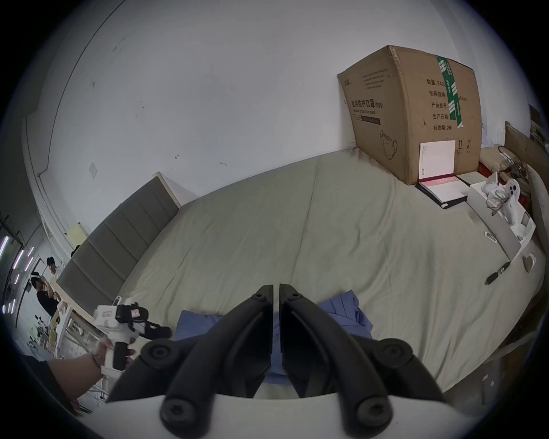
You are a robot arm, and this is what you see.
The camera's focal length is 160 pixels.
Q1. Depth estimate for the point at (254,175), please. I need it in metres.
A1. 1.146 metres

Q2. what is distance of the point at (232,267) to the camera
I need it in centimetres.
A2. 46.5 centimetres

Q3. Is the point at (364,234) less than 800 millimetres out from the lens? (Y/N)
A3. Y

